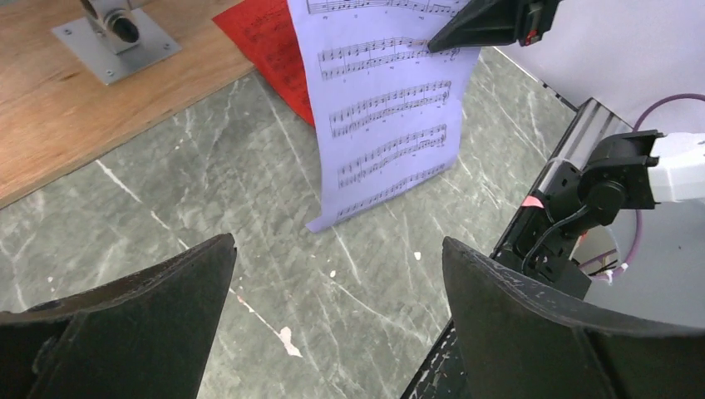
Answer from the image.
Operator: A pointer held at the metal bracket seen at (116, 33) should indicate the lavender page seen at (378, 108). Which way in the image does it aim horizontally, left or right? Return JSON.
Robot: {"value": "right"}
Operator: To nest the metal bracket seen at (116, 33) onto the lavender page seen at (378, 108), which horizontal direction must the metal bracket seen at (116, 33) move as the camera sees it: right or left? Return JSON.
Robot: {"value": "right"}
